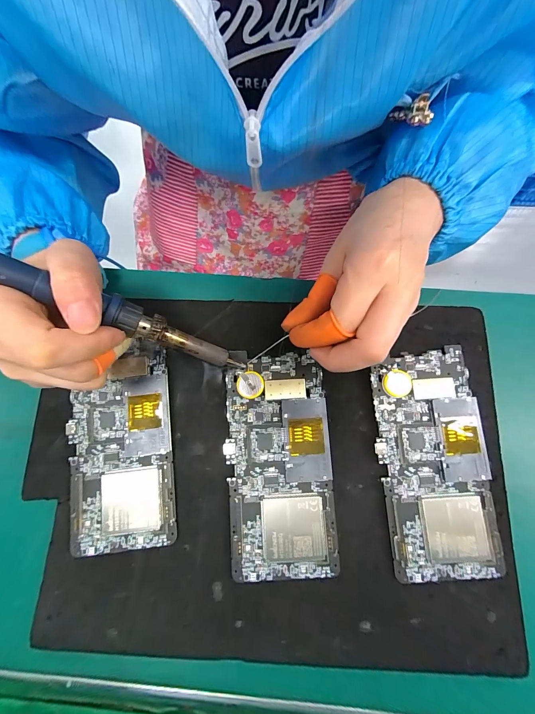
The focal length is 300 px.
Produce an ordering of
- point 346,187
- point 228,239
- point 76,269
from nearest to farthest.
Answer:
point 76,269 < point 346,187 < point 228,239

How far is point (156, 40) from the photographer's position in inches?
6.98

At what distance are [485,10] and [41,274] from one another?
0.268m

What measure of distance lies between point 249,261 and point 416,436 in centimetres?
26.3

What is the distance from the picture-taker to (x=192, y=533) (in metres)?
0.209

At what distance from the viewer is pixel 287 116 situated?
194mm

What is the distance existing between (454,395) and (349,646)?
18.0cm

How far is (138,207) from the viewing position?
439 mm

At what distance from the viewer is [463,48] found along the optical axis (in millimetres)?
170

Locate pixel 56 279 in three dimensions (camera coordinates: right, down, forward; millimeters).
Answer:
(-103, -38, 146)

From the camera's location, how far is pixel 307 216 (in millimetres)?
315

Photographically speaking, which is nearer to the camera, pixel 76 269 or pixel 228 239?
pixel 76 269

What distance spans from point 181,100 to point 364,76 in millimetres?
118

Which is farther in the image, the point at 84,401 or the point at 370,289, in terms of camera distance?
the point at 84,401

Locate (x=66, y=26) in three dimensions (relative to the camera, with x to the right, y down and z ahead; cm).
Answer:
(-11.1, -18.2, 16.5)

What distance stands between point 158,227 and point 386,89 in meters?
0.287

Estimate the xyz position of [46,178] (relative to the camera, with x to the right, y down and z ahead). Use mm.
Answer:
(-173, -140, 235)

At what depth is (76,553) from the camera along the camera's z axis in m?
0.203

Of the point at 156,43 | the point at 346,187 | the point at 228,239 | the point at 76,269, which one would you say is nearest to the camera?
the point at 76,269

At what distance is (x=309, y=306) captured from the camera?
196 millimetres

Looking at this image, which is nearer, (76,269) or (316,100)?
(76,269)

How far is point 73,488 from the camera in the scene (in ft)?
0.690

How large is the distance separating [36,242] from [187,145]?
0.429ft
